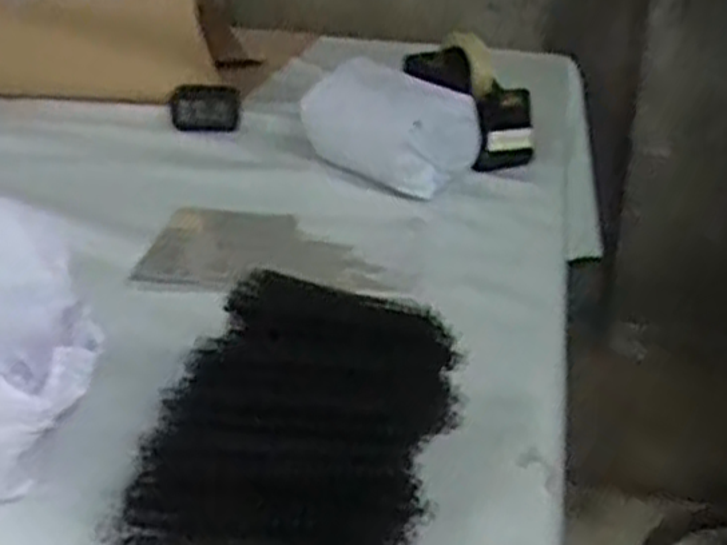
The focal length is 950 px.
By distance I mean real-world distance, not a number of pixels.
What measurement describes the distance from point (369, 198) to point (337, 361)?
47.3 cm

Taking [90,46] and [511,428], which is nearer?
[511,428]

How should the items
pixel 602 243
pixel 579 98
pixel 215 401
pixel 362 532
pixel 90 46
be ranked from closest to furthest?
pixel 362 532 < pixel 215 401 < pixel 90 46 < pixel 579 98 < pixel 602 243

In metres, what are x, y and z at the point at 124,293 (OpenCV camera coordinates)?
(-0.214, 0.019, 0.854)

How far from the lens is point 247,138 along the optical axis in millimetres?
1269

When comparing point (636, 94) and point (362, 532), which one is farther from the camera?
point (636, 94)

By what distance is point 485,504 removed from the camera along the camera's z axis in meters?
0.593

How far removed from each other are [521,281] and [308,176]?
0.347 meters

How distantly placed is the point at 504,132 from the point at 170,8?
1.563 ft

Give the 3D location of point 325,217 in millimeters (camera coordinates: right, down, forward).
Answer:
(-46, -67, 1144)

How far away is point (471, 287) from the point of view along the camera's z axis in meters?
0.935

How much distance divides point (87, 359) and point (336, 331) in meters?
0.162

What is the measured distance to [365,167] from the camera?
1.076m

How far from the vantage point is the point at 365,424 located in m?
0.595

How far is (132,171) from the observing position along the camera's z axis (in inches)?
52.26

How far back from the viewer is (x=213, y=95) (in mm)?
1225

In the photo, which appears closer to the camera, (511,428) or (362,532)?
(362,532)

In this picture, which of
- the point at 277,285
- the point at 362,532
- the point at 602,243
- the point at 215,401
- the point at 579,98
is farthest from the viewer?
the point at 602,243

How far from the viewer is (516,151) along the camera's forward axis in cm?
113.7

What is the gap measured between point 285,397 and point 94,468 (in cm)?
13.3

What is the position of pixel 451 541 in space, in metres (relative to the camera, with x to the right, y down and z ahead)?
(0.051, 0.158, 0.561)

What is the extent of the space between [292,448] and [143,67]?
84.8 centimetres

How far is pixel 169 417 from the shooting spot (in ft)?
1.957
